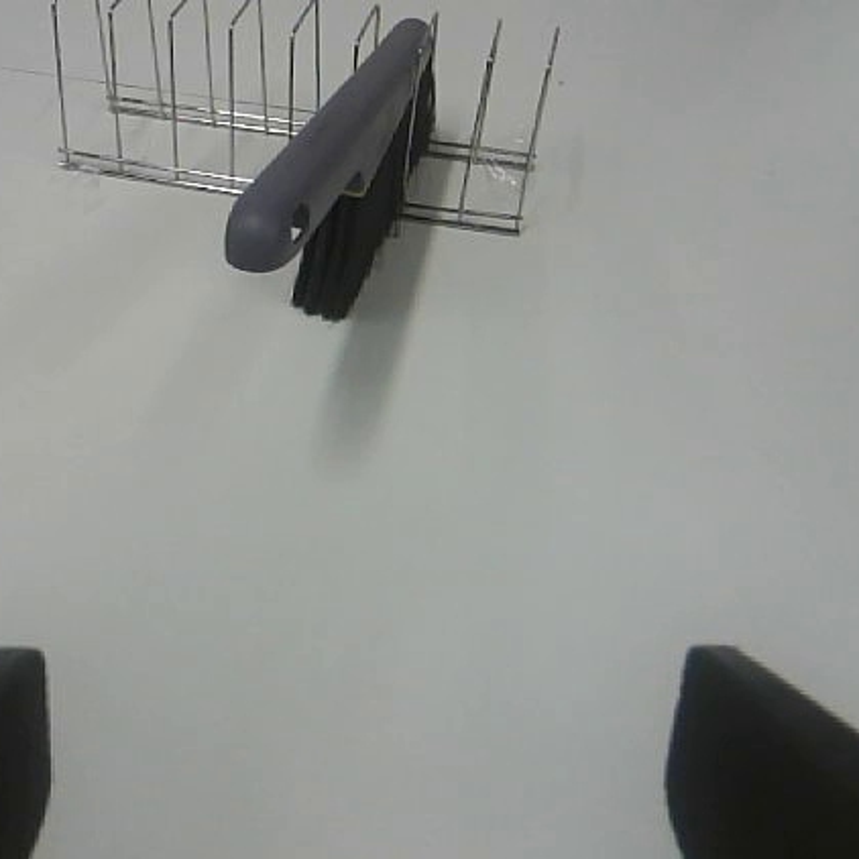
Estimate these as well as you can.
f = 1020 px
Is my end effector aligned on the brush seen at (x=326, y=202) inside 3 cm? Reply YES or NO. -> YES
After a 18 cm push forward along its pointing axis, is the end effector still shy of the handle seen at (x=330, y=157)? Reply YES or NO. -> YES
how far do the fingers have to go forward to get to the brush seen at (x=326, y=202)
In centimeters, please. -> 35.0 cm
